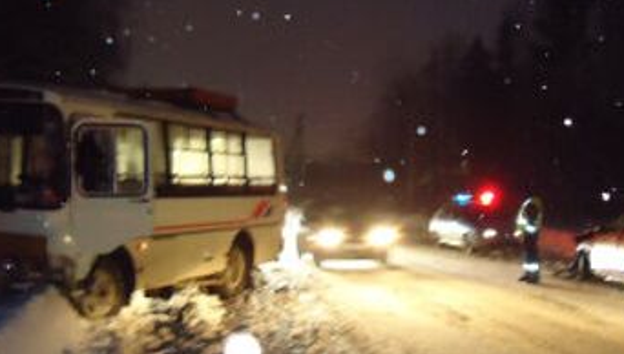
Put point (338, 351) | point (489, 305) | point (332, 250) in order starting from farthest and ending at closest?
point (332, 250), point (489, 305), point (338, 351)

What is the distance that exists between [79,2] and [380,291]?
19858 millimetres

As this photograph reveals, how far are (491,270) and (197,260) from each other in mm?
9361

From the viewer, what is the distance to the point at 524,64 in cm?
7303

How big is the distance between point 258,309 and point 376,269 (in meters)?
7.90

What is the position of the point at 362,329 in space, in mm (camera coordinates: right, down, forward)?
(637, 1931, 12518)

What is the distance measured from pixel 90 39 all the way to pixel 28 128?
893 inches

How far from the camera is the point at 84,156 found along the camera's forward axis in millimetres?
11530

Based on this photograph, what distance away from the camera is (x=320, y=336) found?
1181cm

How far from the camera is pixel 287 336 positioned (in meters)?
11.8

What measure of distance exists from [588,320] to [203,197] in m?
5.86

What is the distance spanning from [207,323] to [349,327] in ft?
5.95

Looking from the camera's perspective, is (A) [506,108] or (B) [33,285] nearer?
(B) [33,285]

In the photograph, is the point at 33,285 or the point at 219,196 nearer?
the point at 33,285

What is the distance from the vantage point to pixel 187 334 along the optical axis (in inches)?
461

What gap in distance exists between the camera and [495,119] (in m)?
77.8

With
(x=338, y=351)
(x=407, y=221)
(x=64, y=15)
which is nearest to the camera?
(x=338, y=351)

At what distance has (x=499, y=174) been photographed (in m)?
73.7

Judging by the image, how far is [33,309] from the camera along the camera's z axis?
9.98 metres

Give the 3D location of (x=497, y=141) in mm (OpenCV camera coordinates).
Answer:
(14332, -2751, 76229)

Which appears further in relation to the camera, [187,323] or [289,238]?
[289,238]

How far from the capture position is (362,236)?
22071mm

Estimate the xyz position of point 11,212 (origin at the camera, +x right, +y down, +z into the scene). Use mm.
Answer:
(-3293, 395, 11107)
